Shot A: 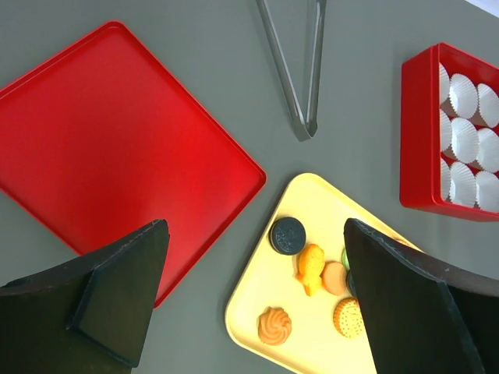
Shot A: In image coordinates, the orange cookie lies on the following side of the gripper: right.
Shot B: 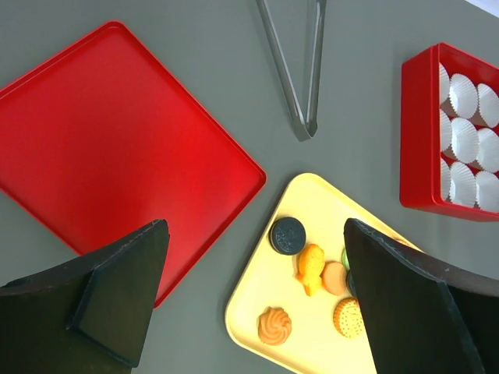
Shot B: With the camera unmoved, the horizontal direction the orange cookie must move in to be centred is left.
